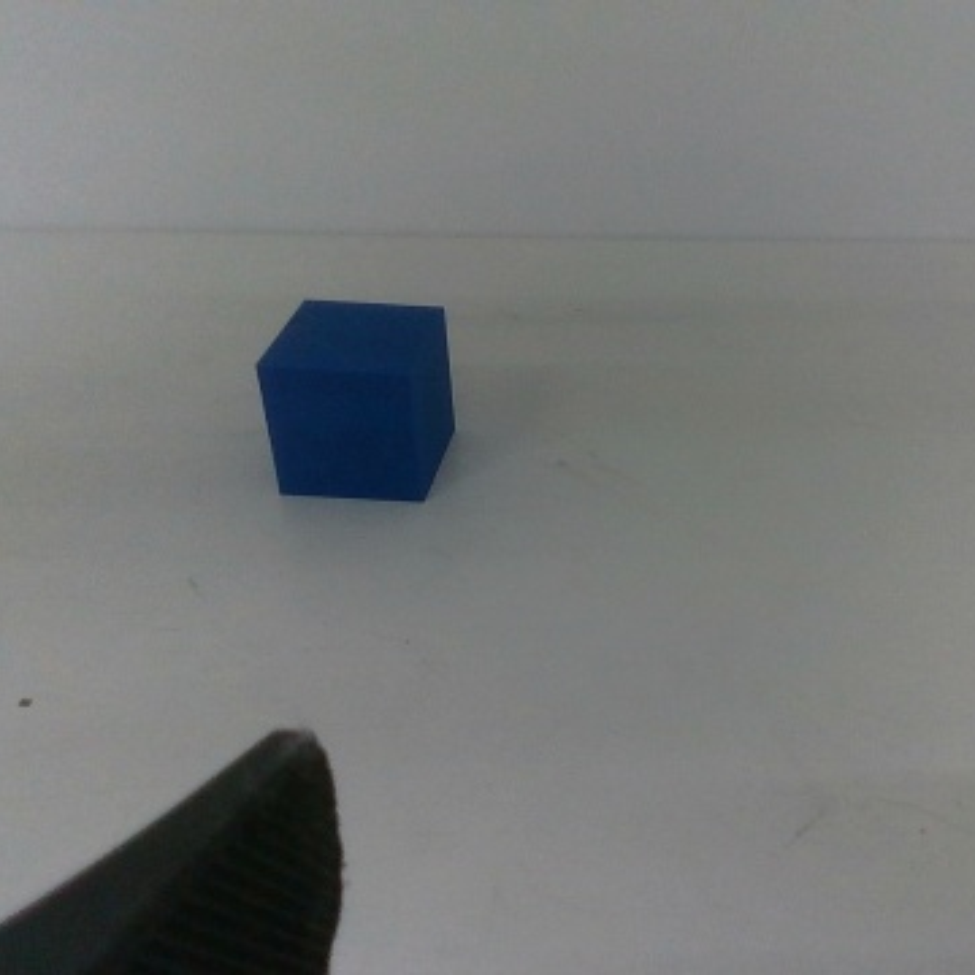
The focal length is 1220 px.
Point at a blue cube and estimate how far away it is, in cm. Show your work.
Position in the image: (356, 361)
Opposite edges: (356, 304), (356, 496)
Span in pixels = 496 - 304 = 192 px
Actual span ≈ 6.7 cm
Distance from the camera = focal length · actual span / span in pixels = 1220 · 6.7 / 192 = 42.6 cm
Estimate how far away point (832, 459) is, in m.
0.464
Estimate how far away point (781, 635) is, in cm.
37.8
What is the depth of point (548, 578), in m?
0.399
